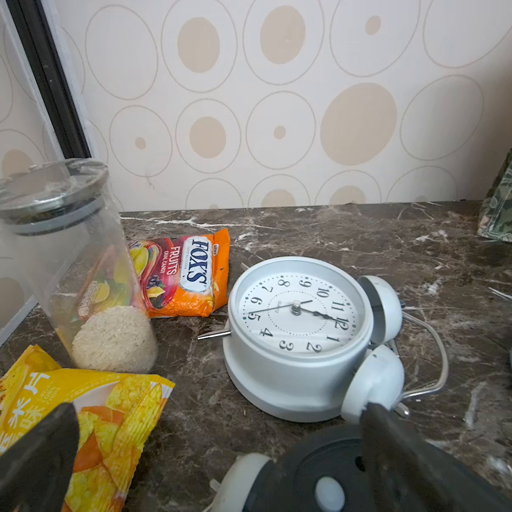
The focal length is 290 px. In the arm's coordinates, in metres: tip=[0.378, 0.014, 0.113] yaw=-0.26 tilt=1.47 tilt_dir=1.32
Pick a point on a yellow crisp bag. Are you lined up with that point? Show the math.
Yellow crisp bag: pixel (119, 402)
Spot straight below the gripper: (232, 495)
Offset right in the picture ≈ -0.071 m
Offset up in the picture ≈ 0.054 m
Picture right, in the arm's axes = (cos(yaw), sin(yaw)) = (cos(-0.26), sin(-0.26)) = (0.966, -0.257)
Picture up, in the arm's axes = (-sin(yaw), cos(yaw)) = (0.257, 0.966)
Move = offset right × picture right + offset up × picture up = -0.071 × (0.966, -0.257) + 0.054 × (0.257, 0.966) = (-0.055, 0.070) m
Goal = tip + move = (0.378, 0.014) + (-0.055, 0.070) = (0.323, 0.084) m
Distance to move = √((-0.055)² + 0.070²) = 0.089 m
Lined up (within 0.02 m)? 0.089 ≥ 0.02, so no
